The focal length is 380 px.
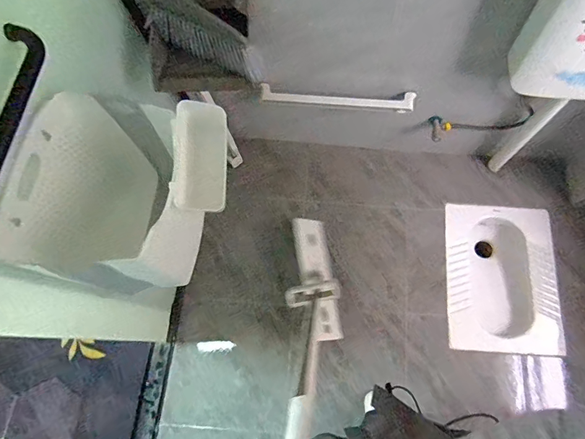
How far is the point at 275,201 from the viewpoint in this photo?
1.497 m

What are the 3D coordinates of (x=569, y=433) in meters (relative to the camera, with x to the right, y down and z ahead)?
(0.249, 0.192, 0.318)

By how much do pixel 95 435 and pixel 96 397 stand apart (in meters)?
0.111

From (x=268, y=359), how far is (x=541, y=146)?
4.008 ft

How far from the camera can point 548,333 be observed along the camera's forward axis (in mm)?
1275

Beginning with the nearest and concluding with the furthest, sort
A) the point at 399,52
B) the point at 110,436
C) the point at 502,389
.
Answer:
the point at 399,52 < the point at 502,389 < the point at 110,436

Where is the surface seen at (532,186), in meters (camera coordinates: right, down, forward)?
(0.947, -0.129, 1.396)

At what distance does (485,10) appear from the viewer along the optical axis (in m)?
0.898

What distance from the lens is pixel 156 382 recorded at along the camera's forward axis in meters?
1.316

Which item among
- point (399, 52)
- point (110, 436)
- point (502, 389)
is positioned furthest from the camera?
point (110, 436)

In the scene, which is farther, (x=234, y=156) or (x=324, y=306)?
(x=234, y=156)

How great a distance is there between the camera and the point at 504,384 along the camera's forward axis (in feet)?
3.932

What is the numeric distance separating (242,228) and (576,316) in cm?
127.9

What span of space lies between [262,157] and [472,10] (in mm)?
876

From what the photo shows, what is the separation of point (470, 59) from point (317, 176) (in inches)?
26.70

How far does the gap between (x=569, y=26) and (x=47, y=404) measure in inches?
69.78

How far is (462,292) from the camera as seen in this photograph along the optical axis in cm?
133.6

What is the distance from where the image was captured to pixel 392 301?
133.5 centimetres

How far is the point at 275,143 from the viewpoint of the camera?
151.3cm

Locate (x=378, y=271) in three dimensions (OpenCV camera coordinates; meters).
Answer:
(0.320, 0.190, 1.375)

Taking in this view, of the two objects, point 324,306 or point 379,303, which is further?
point 379,303

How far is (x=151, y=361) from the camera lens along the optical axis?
132.3cm
